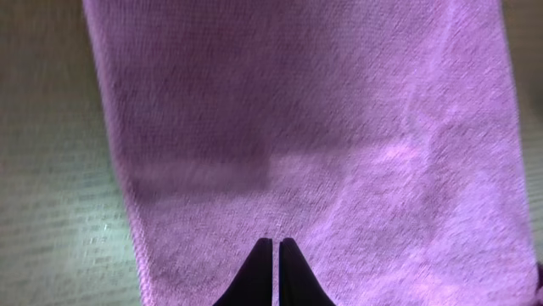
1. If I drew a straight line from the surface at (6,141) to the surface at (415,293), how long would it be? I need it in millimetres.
Straight line: 207mm.
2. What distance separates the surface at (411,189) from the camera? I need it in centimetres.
Roughly 14.7cm.
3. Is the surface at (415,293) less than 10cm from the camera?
nope
